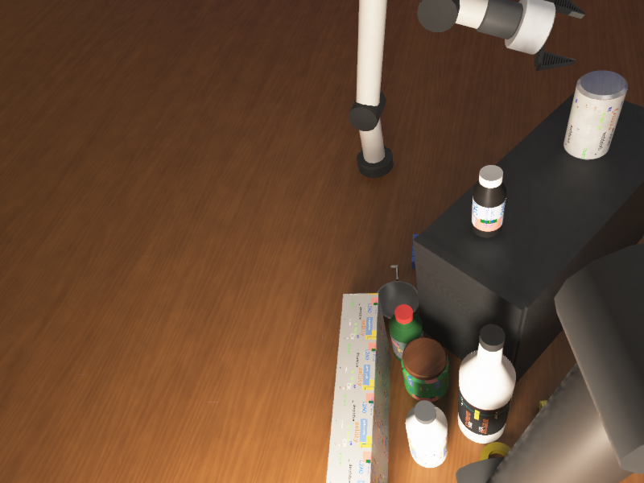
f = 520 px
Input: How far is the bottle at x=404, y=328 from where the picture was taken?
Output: 88.0 centimeters
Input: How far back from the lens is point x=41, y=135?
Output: 166.8 centimeters
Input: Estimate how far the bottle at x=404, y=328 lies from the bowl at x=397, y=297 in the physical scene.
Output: 17.3 centimeters
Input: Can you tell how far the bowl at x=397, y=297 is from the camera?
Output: 104.9 centimeters
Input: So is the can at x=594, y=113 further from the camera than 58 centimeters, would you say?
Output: Yes
